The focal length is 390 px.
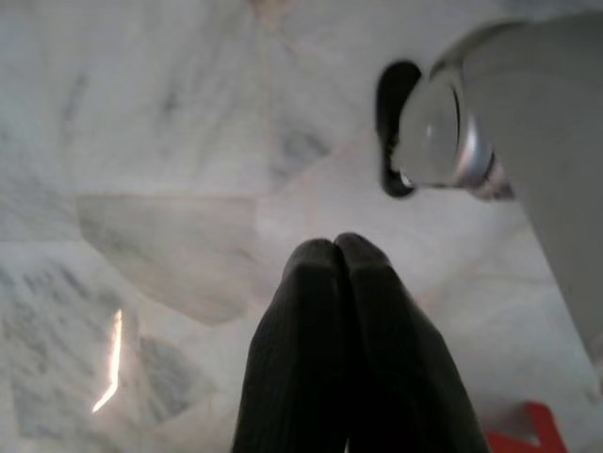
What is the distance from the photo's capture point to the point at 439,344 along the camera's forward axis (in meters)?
0.06

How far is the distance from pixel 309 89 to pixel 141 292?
525mm

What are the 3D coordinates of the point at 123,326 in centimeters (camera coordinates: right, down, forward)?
(-38.9, 22.3, 82.1)

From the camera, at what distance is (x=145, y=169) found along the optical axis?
694 mm

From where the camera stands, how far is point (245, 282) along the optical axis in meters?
0.73

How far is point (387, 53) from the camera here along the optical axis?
0.57 metres

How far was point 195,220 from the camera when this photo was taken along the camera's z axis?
708 millimetres

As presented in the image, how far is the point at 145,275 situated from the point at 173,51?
42.7cm

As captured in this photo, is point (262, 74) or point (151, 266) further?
point (151, 266)

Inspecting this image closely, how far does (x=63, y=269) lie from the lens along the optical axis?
80.4 centimetres

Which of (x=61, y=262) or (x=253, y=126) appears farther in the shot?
(x=61, y=262)

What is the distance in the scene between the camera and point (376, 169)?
62.5cm

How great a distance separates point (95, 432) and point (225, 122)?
2.788ft

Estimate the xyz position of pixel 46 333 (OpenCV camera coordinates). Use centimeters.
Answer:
(-59.2, 25.5, 87.0)

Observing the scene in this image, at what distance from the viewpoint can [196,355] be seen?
81.3cm

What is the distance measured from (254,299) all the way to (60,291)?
44.3 centimetres

